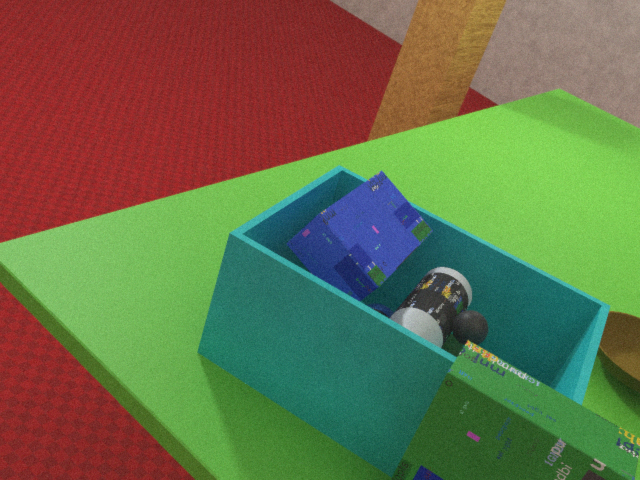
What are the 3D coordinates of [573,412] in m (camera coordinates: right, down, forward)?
(0.214, 0.146, 0.597)

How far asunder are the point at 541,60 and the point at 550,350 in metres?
3.974

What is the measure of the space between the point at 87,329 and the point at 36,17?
3351mm

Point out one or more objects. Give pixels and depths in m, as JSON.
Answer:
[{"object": "ball", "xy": [470, 327], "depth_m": 0.766}]

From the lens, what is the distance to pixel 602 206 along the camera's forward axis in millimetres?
1566

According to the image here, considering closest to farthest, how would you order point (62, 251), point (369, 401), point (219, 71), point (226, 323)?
point (369, 401), point (226, 323), point (62, 251), point (219, 71)

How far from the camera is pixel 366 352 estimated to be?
70.5 centimetres

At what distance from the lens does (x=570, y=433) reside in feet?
1.882

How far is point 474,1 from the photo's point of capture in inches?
73.19

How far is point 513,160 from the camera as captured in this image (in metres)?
1.641

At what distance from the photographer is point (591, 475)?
56.3cm

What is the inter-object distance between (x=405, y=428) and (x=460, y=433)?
4.55 inches

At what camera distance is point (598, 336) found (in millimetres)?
775

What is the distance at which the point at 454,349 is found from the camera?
844mm

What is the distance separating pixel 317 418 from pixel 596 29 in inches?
159.77

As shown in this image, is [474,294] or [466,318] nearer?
[466,318]

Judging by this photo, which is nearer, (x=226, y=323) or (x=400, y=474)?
(x=400, y=474)

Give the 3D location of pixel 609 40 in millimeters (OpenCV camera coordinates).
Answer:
(1695, -1168, 4142)
